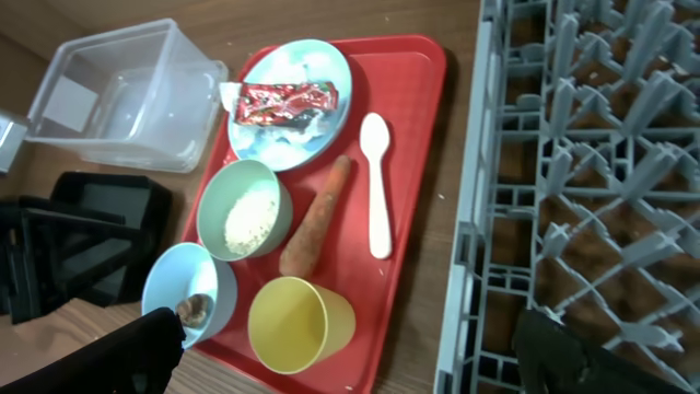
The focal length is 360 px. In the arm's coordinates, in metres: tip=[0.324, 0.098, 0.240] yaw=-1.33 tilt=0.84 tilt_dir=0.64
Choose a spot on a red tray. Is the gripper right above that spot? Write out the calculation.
Red tray: at (397, 64)
Going straight down, the gripper lands at: (441, 321)
Offset right in the image ≈ -0.044 m
Offset up in the image ≈ 0.286 m
Image right, in the arm's axes = (cos(yaw), sin(yaw)) = (cos(-1.33), sin(-1.33)) = (0.238, -0.971)
Image up, in the arm's axes = (-sin(yaw), cos(yaw)) = (0.971, 0.238)
Move = offset right × image right + offset up × image up = -0.044 × (0.238, -0.971) + 0.286 × (0.971, 0.238) = (0.267, 0.111) m
Goal = tip + move = (0.324, 0.098) + (0.267, 0.111) = (0.591, 0.209) m
Distance to move = √(0.267² + 0.111²) = 0.289 m
Lined up (within 0.02 m)? 0.289 ≥ 0.02, so no
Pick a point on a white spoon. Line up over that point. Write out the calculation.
White spoon: at (375, 130)
Going straight down, the gripper lands at: (441, 321)
Offset right in the image ≈ -0.071 m
Offset up in the image ≈ 0.198 m
Image right, in the arm's axes = (cos(yaw), sin(yaw)) = (cos(-1.33), sin(-1.33)) = (0.238, -0.971)
Image up, in the arm's axes = (-sin(yaw), cos(yaw)) = (0.971, 0.238)
Move = offset right × image right + offset up × image up = -0.071 × (0.238, -0.971) + 0.198 × (0.971, 0.238) = (0.175, 0.116) m
Goal = tip + move = (0.324, 0.098) + (0.175, 0.116) = (0.499, 0.214) m
Distance to move = √(0.175² + 0.116²) = 0.210 m
Lined up to begin with (within 0.02 m)? 0.210 ≥ 0.02, so no
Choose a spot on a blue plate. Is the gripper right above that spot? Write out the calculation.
Blue plate: at (307, 60)
Going straight down, the gripper lands at: (441, 321)
Offset right in the image ≈ -0.155 m
Offset up in the image ≈ 0.311 m
Image right, in the arm's axes = (cos(yaw), sin(yaw)) = (cos(-1.33), sin(-1.33)) = (0.238, -0.971)
Image up, in the arm's axes = (-sin(yaw), cos(yaw)) = (0.971, 0.238)
Move = offset right × image right + offset up × image up = -0.155 × (0.238, -0.971) + 0.311 × (0.971, 0.238) = (0.265, 0.225) m
Goal = tip + move = (0.324, 0.098) + (0.265, 0.225) = (0.589, 0.323) m
Distance to move = √(0.265² + 0.225²) = 0.348 m
Lined up (within 0.02 m)? 0.348 ≥ 0.02, so no
